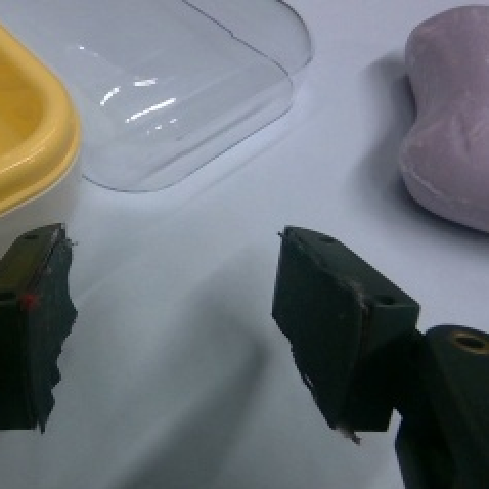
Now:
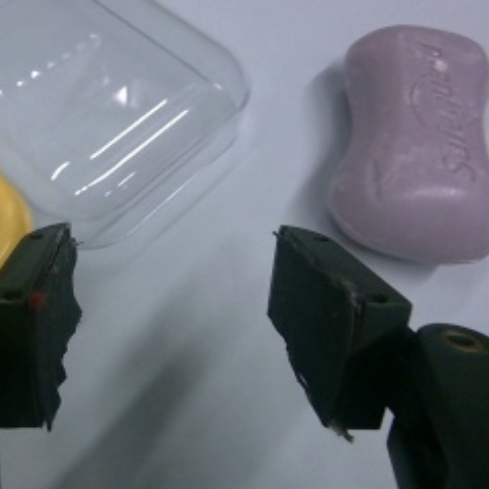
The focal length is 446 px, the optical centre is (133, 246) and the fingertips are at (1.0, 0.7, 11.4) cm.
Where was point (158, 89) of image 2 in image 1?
[212, 49]
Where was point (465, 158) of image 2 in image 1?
out of view
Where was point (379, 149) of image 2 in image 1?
[463, 105]
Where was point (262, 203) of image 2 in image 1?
[320, 169]
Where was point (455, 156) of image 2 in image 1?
out of view
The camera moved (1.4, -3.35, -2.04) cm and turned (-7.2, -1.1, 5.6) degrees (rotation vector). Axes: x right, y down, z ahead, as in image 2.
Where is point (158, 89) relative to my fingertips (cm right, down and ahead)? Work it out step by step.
In image 1: (212, 49)
Lens distortion: small
Without the rotation = (212, 49) rotated by (7.2, 1.1, -5.6) degrees = (203, -31)
Disparity in y = -31 - 89 = -120 px
Pixels from centre = -31 - 246 = -277 px
Depth = (focal length × move down - pixels from centre × move ahead) / disparity = (446 × (-3.35) - (-277) × (-2.04)) / (-120) = (-1494.1 - 565.08) / (-120) = -2059.18 / (-120) = 17.2 cm
Right of the camera = (x - centre x) × depth / focal length = (158 - 133) × 17.2 / 446 = 1.0 cm
Down from the camera = (y - centre y) × depth / focal length = (89 - 246) × 17.2 / 446 = -6.1 cm
From the fingertips = (right, down, depth) - fingertips = (1.0, -6.1, 17.2) - (1.0, 0.7, 11.4) = (0.0, -6.8, 5.8) cm
Between the fingers? no
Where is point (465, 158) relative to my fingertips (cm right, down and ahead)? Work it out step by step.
In image 1: out of view, so can't triangulate
Estimated depth ≈ 13.0 cm
Right of the camera = (x - centre x) × depth / focal length = (465 - 133) × 13.0 / 446 = 9.7 cm
Down from the camera = (y - centre y) × depth / focal length = (158 - 246) × 13.0 / 446 = -2.6 cm
From the fingertips = (right, down, depth) - fingertips = (9.7, -2.6, 13.0) - (1.0, 0.7, 11.4) = (8.7, -3.3, 1.6) cm
Between the fingers? no
